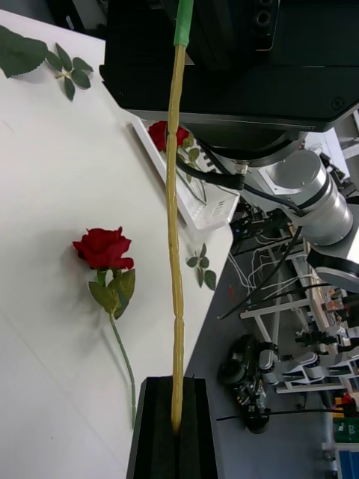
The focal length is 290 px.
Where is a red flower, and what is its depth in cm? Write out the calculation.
Position in the image: (97, 247)
Opposite edges: (76, 249), (128, 248)
Apparent size = √((128 − 76)² + (249 − 248)²) = 52 px
True size ≈ 7.6 cm
Depth = focal length × true size / apparent size = 290 × 7.6 / 52 = 42.4 cm
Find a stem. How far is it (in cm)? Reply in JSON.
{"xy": [111, 316], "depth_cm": 44.1}
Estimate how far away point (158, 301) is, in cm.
58.9
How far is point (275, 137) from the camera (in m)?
0.16
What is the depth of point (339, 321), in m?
2.94
